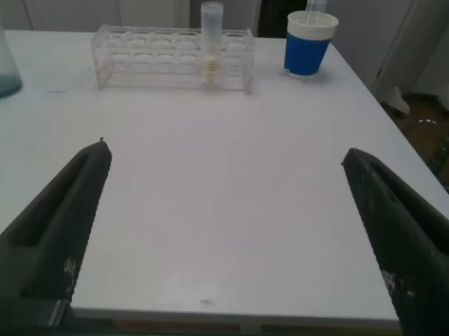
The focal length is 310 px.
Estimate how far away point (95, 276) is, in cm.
25.3
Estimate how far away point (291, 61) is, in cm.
51.5
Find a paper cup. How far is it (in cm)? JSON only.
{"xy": [308, 41], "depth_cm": 47.6}
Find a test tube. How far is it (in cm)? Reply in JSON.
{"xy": [215, 13], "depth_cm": 42.6}
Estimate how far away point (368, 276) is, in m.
0.26
